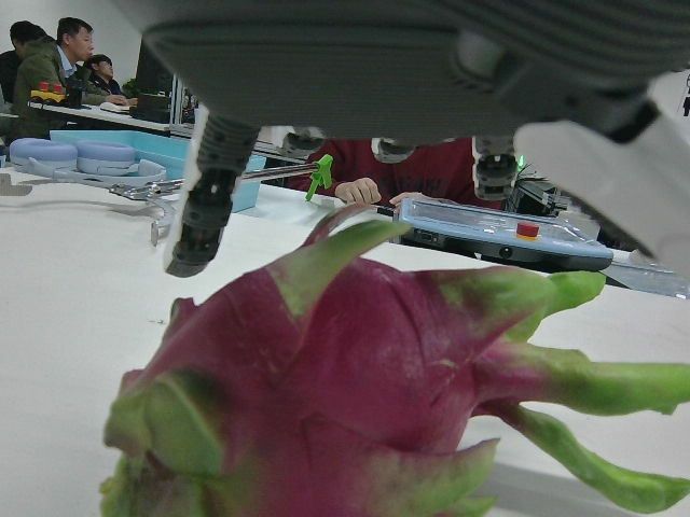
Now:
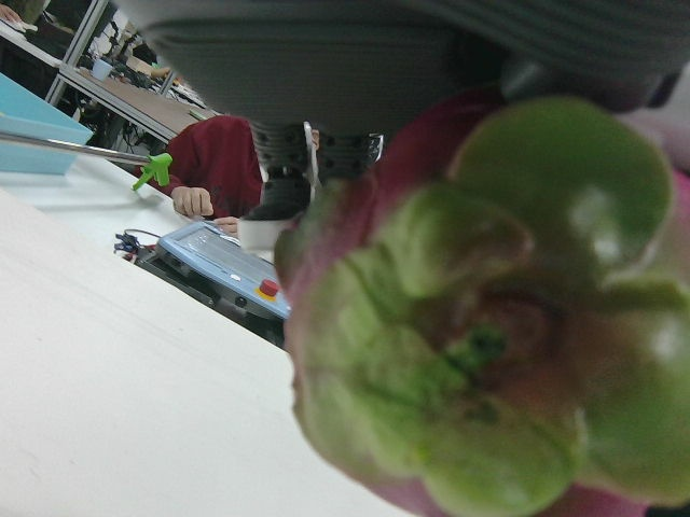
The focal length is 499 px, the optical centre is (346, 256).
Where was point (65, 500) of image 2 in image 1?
[621, 452]
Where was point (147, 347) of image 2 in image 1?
hidden
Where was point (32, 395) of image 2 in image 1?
hidden
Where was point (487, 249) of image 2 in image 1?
out of view
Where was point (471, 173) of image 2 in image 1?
out of view
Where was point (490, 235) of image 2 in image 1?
out of view
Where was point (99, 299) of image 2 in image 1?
hidden
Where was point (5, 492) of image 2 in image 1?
hidden
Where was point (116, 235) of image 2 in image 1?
hidden
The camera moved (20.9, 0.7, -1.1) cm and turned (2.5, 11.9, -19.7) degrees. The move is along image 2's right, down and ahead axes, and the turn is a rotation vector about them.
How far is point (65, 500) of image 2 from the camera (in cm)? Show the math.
In image 1: (621, 452)
Lens distortion: small
With the camera's turn undone = (621, 452) rotated by (-2.5, -11.9, 19.7) degrees = (426, 523)
Disparity in x = 426 − 65 = 361 px
Pixels from centre = 426 − 346 = 80 px
Depth = (focal length × move right − pixels from centre × move ahead) ÷ disparity = (499 × 20.9 − 80 × (-1.1)) ÷ 361 = (10429.1 − (-88)) ÷ 361 = 10517.1 ÷ 361 = 29.1 cm
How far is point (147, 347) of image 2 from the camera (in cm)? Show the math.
In image 1: hidden, so can't triangulate
Depth by eye ≈ 47.2 cm
